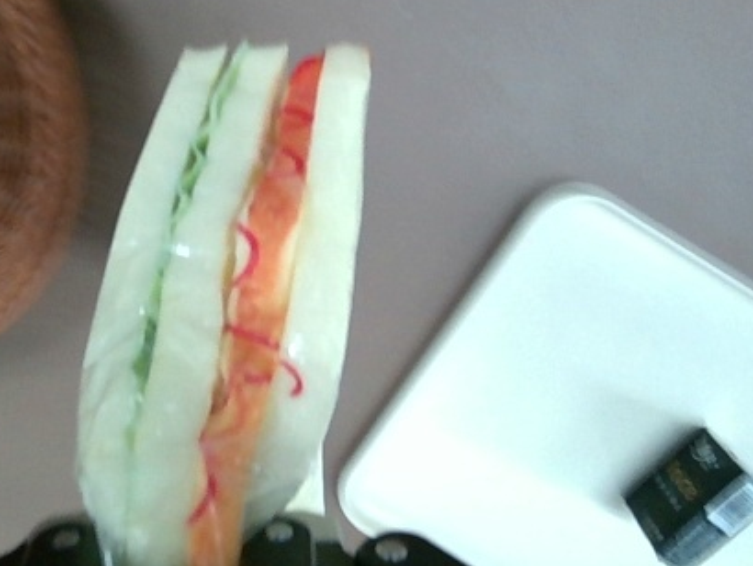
**More than 130 millimeters wide: is that true of the box?**
no

**distance camera the box**
418 millimeters

